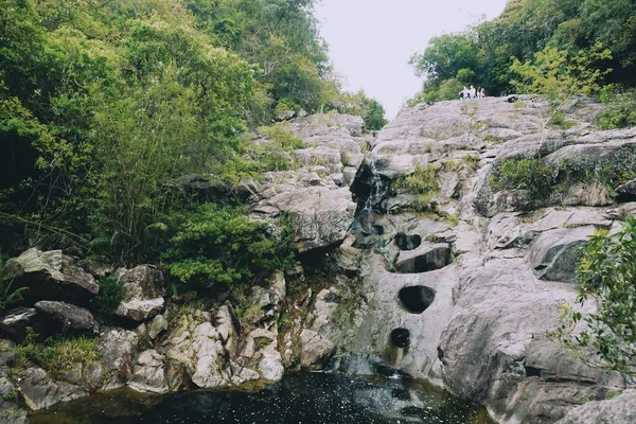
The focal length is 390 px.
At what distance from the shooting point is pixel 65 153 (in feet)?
41.0

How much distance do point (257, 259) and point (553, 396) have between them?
9.96 meters

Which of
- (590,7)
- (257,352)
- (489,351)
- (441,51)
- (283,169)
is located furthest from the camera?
(441,51)

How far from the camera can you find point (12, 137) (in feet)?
40.2

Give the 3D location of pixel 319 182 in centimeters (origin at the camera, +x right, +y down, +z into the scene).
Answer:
(8, -144, 1931)

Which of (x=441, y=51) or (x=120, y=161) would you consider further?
(x=441, y=51)

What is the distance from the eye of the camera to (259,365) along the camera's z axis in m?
12.3

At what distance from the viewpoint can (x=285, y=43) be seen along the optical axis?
3344 cm

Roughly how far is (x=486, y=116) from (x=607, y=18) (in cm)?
930

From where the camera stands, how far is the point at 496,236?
14.1m

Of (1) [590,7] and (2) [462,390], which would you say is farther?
(1) [590,7]

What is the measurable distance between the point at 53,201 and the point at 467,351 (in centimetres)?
1353

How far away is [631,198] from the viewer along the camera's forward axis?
40.0ft

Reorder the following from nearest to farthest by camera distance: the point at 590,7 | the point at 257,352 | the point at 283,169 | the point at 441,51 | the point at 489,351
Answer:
the point at 489,351 < the point at 257,352 < the point at 283,169 < the point at 590,7 < the point at 441,51

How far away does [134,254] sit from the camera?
45.1ft

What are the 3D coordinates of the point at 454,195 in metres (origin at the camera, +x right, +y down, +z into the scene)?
(7.08, -0.85, 20.28)

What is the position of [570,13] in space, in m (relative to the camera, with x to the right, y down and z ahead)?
(19.17, -15.07, 29.61)

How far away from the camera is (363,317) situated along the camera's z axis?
15.3 m

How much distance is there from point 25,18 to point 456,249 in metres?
16.5

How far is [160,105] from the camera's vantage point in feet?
46.0

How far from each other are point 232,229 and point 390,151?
1462 centimetres

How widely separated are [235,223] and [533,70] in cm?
2348

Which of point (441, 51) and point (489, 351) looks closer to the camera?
point (489, 351)
